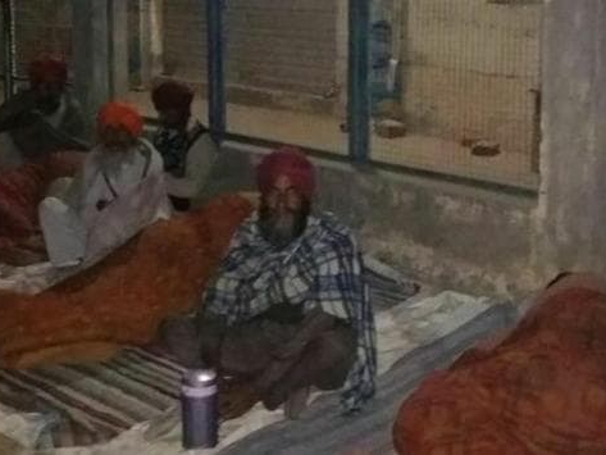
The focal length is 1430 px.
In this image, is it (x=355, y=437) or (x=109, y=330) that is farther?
(x=109, y=330)

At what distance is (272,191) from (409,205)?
4.91ft

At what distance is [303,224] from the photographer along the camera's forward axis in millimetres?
5502

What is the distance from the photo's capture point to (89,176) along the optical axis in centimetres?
727

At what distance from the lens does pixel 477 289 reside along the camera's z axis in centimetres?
652

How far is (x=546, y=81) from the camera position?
239 inches

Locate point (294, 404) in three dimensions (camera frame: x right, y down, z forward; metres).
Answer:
(-0.03, 0.65, 5.24)

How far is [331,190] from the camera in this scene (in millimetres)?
7276

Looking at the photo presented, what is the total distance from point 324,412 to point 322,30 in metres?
3.17

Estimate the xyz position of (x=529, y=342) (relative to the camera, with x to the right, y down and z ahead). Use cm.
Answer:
(77, 39, 488)

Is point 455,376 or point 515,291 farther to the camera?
point 515,291

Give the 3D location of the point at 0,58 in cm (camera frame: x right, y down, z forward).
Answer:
(-243, -136, 1144)

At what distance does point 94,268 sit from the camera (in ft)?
22.1

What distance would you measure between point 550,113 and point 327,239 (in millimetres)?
1291

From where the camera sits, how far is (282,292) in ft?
18.0

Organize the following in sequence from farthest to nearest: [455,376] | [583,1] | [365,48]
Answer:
[365,48] → [583,1] → [455,376]

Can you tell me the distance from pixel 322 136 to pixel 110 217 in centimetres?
135

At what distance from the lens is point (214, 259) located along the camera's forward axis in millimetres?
6648

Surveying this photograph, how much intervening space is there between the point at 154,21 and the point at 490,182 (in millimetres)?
3813

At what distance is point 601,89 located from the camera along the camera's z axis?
6.00 meters

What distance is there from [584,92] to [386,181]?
1288mm

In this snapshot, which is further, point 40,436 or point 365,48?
point 365,48

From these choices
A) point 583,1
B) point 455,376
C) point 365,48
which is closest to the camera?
point 455,376
